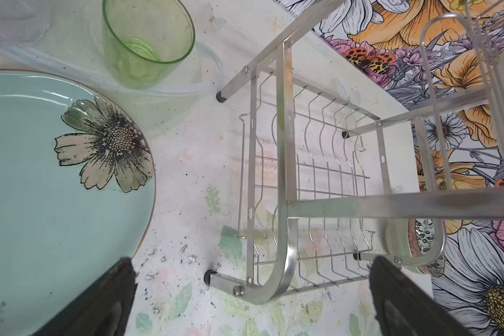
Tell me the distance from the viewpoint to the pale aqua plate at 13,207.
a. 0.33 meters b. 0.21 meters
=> b
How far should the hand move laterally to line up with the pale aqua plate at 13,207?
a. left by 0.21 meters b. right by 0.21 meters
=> a
